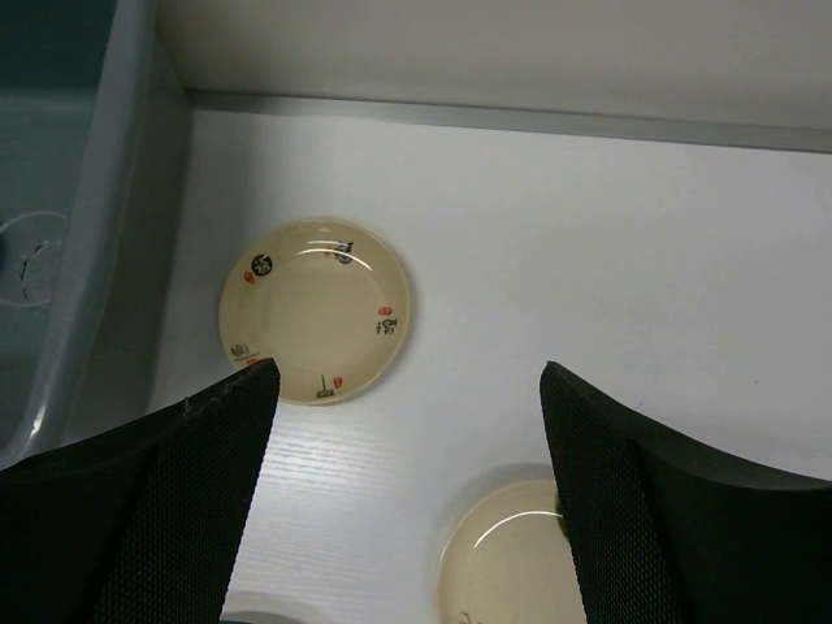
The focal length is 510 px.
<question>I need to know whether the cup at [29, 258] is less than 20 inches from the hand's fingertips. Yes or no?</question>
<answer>Yes.</answer>
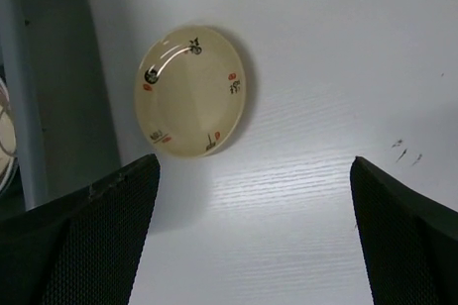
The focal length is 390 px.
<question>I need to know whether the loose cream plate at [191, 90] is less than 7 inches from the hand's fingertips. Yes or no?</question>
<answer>No.</answer>
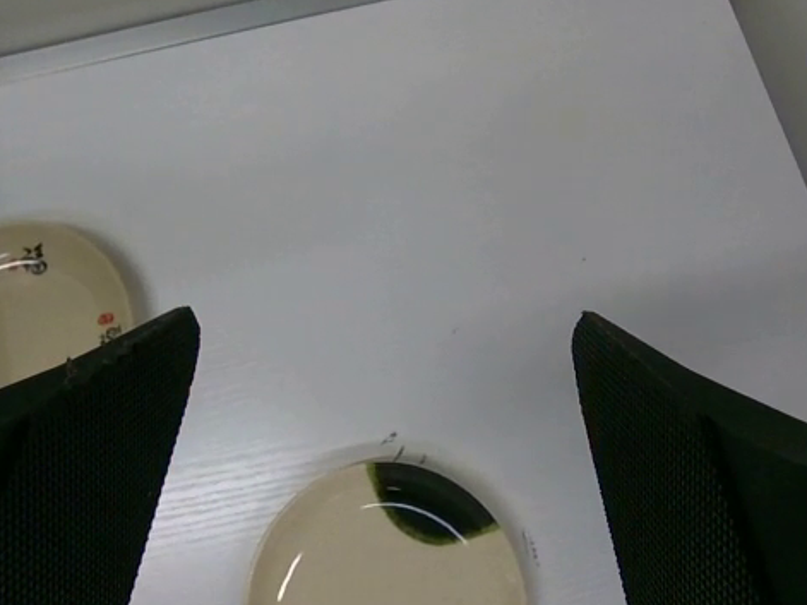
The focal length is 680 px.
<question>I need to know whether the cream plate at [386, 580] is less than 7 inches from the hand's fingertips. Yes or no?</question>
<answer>No.</answer>
